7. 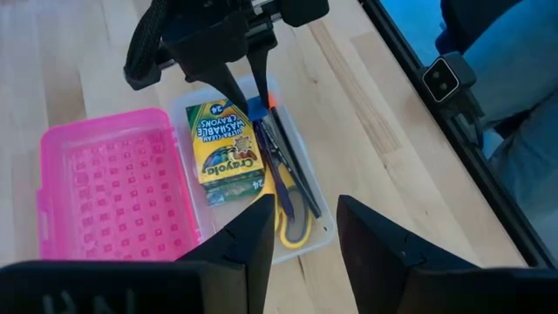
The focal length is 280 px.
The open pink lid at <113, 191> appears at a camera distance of 32 cm.
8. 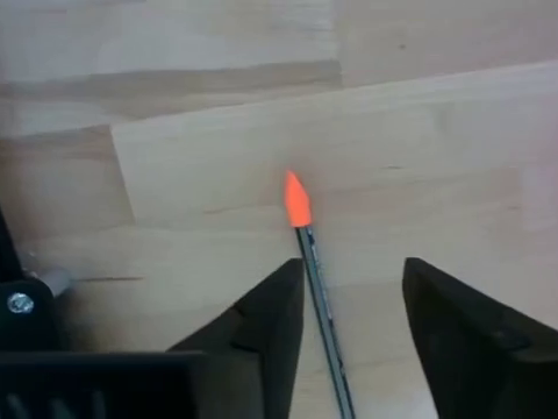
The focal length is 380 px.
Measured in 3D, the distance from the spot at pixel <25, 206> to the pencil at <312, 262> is 14 cm.
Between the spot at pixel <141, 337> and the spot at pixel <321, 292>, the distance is 10 cm.
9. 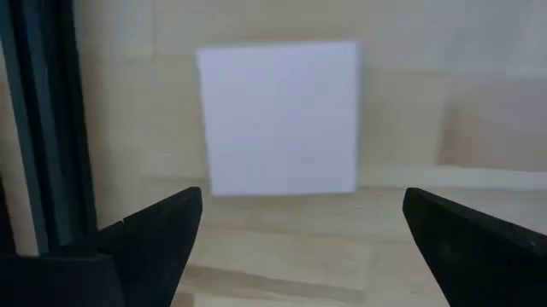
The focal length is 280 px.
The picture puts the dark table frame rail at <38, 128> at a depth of 14 cm.
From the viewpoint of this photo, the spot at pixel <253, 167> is 16 cm away.
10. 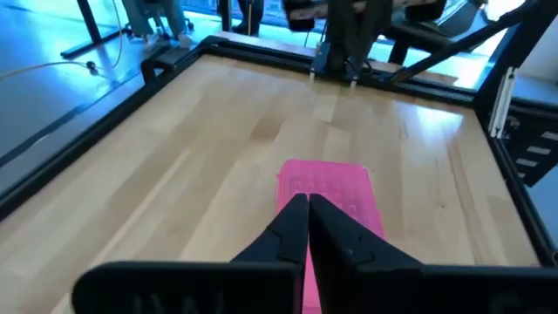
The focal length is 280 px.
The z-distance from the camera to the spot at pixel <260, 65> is 76 cm.
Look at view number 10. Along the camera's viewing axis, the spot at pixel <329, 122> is 60 cm out.
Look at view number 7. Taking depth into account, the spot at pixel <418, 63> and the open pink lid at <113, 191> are 43 cm apart.
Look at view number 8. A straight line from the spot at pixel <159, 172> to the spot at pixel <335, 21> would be 11 cm long.
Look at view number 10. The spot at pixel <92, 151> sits 47 cm from the camera.
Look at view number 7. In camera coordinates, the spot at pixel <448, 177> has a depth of 34 cm.
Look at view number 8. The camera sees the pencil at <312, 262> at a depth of 19 cm.
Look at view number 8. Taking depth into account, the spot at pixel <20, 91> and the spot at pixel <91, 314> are 11 cm apart.
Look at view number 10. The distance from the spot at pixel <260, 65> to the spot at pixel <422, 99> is 43 cm.
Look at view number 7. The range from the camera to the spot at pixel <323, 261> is 31 cm.
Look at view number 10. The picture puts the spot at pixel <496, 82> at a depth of 63 cm.
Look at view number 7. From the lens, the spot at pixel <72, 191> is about 32 cm away.
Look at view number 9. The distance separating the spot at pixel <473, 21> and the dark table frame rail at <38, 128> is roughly 23 cm.
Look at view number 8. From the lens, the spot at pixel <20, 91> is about 18 cm away.
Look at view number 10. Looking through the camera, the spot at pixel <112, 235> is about 37 cm away.
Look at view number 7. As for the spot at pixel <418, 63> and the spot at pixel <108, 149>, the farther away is the spot at pixel <418, 63>.
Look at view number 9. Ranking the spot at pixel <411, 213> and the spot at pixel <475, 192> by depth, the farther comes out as the spot at pixel <475, 192>.
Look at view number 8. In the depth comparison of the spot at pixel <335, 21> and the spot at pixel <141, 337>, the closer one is the spot at pixel <335, 21>.
